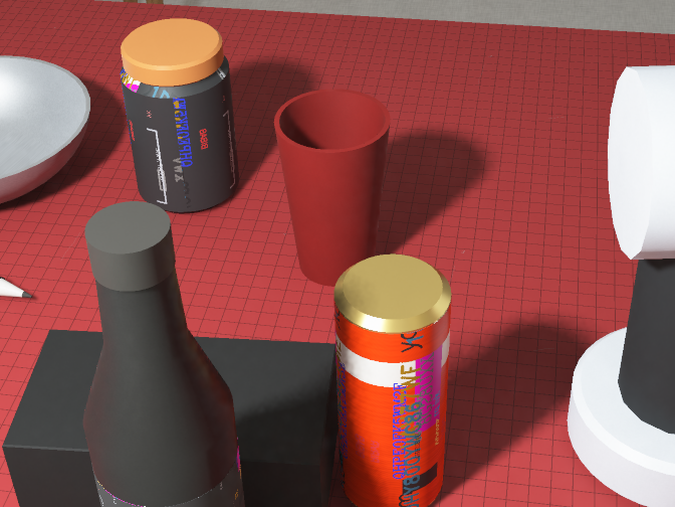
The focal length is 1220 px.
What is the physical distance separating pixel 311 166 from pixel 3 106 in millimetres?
316

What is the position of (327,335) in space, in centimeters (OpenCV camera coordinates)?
(-0.6, 4.8, 72.0)

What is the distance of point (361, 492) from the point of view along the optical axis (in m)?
0.606

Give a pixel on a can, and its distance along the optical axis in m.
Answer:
[392,380], 0.549 m

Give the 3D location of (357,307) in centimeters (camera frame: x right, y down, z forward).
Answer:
(0.9, 2.4, 53.8)

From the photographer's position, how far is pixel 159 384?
453 millimetres

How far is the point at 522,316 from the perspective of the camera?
0.729 meters

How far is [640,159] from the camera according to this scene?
519mm

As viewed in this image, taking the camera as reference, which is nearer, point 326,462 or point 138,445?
point 138,445

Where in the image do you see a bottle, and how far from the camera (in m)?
[153,376], 0.451 m

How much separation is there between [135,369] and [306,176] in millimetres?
267

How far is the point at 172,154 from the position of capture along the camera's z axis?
30.63 inches

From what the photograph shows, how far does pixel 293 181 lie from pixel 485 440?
184 millimetres

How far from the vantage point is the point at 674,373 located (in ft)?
1.918

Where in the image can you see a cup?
[332, 178]

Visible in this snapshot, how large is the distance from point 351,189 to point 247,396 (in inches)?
6.08

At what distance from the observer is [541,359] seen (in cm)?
70.0

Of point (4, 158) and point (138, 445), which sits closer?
point (138, 445)

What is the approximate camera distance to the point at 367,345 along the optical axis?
0.539 m

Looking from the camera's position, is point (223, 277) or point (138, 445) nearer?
point (138, 445)
